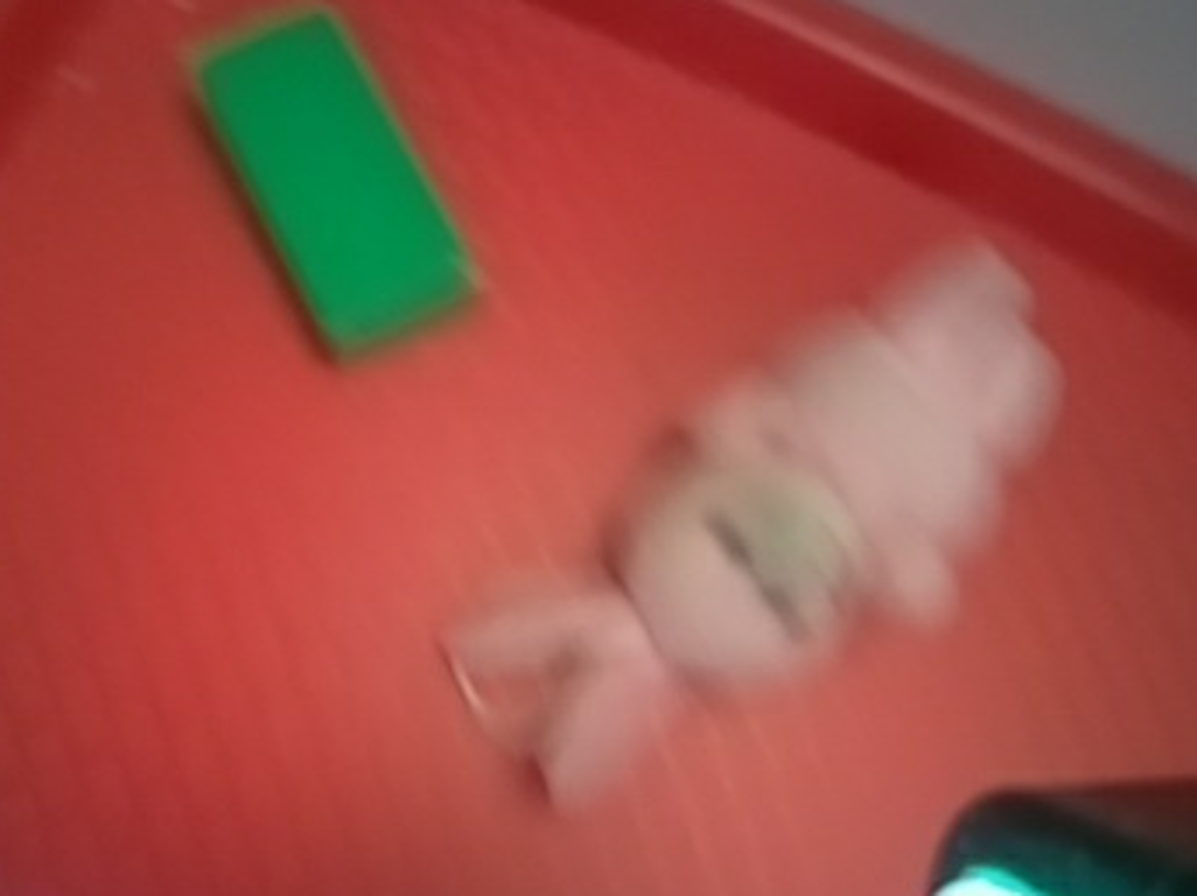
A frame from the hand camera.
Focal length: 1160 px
Does the green block at (330, 169) span less than 4 cm in width? Reply YES or NO.
Answer:
YES
The pink plush bunny is the target. Which way does the green block at (330, 169) have to move in the image to reach it, right or left?
Answer:
right
For the red tray at (33, 596), the stationary target, which direction must the pink plush bunny be moved horizontally in the image?
Answer:
left
Considering only the image's vertical axis, to reach the red tray at (33, 596), which way does the green block at (330, 169) need to move?
Answer:
down
Is the green block at (330, 169) down or up from the pink plush bunny, going by the image?
Answer:
up
